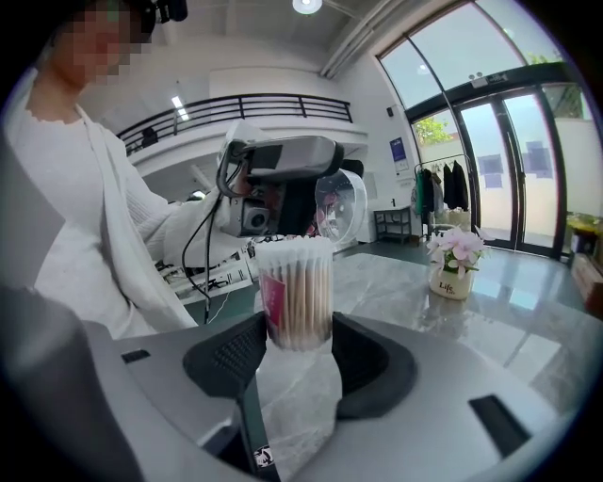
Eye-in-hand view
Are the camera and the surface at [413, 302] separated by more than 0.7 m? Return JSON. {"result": false}
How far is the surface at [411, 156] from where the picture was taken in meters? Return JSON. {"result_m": 2.00}
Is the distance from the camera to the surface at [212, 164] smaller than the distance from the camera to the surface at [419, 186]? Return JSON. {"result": false}
